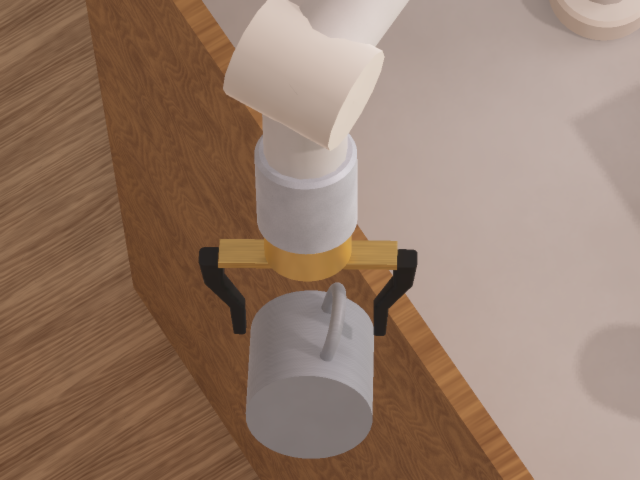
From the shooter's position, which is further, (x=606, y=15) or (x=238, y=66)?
(x=606, y=15)

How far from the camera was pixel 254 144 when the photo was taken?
2.37 meters

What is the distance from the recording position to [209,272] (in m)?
2.01

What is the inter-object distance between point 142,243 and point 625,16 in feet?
2.79

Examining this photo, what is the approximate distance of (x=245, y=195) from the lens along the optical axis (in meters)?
2.52

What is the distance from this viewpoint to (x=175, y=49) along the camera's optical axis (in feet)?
8.04

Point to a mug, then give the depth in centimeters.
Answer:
(310,374), 203.9 centimeters

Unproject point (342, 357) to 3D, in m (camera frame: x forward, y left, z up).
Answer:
(2.059, -0.016, -0.084)

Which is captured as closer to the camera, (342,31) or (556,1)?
(342,31)

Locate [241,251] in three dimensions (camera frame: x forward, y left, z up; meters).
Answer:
(2.007, 0.054, -0.008)

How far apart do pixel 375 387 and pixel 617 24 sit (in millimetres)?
383

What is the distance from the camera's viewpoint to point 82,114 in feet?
11.61

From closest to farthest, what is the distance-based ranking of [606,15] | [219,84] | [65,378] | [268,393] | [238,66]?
1. [238,66]
2. [268,393]
3. [219,84]
4. [606,15]
5. [65,378]

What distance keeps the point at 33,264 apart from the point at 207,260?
4.866ft

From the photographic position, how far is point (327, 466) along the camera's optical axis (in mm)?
2904

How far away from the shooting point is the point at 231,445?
11.127 ft

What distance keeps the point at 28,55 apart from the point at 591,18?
47.27 inches

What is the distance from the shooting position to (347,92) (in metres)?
1.84
